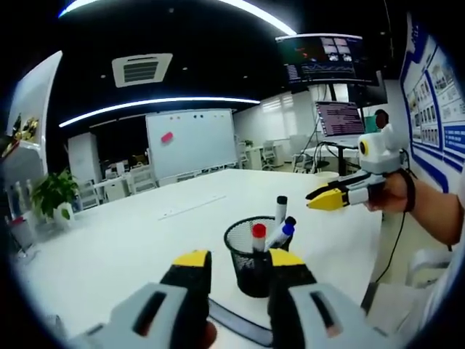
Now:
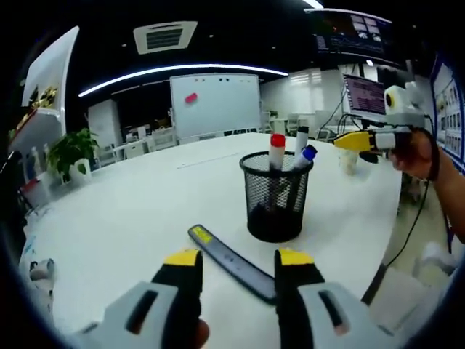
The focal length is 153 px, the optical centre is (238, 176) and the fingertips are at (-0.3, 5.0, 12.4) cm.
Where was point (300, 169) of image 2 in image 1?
[281, 243]
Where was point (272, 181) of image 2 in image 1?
[257, 258]
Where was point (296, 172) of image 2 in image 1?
[277, 246]
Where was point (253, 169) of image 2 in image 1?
[239, 251]
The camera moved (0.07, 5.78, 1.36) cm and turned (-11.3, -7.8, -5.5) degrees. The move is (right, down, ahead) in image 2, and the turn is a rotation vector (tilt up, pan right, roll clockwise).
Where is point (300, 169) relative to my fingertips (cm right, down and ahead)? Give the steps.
Same point in image 1: (281, 243)
Lens distortion: too large to triangulate
Depth by eye ≈ 14.2 cm
Right of the camera ≈ 6.2 cm
Down from the camera ≈ -0.8 cm
Offset = (right, down, depth) - fingertips = (6.2, -0.8, 14.2) - (-0.3, 5.0, 12.4) = (6.5, -5.8, 1.8) cm
Would closing now pinch that exact spot? no
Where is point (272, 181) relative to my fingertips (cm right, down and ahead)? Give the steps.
Same point in image 1: (257, 258)
Lens distortion: too large to triangulate
Depth by eye ≈ 14.8 cm
Right of the camera = (x - centre x) * depth / focal length = (272 - 238) * 14.8 / 153 = 3.3 cm
Down from the camera = (y - centre y) * depth / focal length = (181 - 176) * 14.8 / 153 = 0.5 cm
Offset = (right, down, depth) - fingertips = (3.3, 0.5, 14.8) - (-0.3, 5.0, 12.4) = (3.6, -4.5, 2.4) cm
Would closing now pinch that exact spot? no
